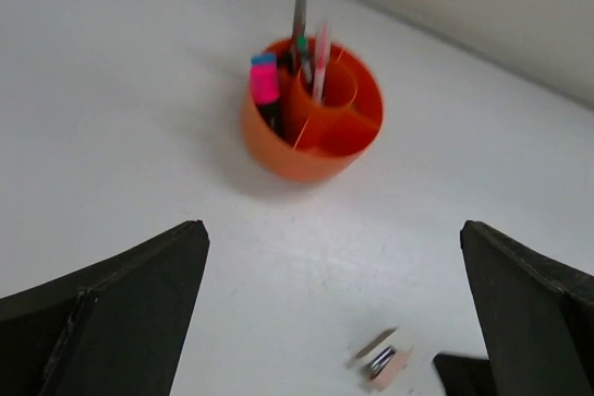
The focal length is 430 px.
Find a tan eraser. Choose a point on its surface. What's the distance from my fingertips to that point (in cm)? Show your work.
Where the fingertips would meet: pixel (333, 229), depth ≈ 14.9 cm
Tan eraser: pixel (383, 381), depth ≈ 44.3 cm
Ahead = object depth − fingertip depth = 44.3 − 14.9 = 29.4 cm
Right of the fingertips ≈ 4.0 cm
Down from the fingertips ≈ 19.0 cm
Total distance = √(ahead² + right² + down²) = √(29.4² + 4.0² + 19.0²) = 35.2 cm
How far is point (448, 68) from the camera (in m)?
0.667
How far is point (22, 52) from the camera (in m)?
0.436
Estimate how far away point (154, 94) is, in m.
0.474
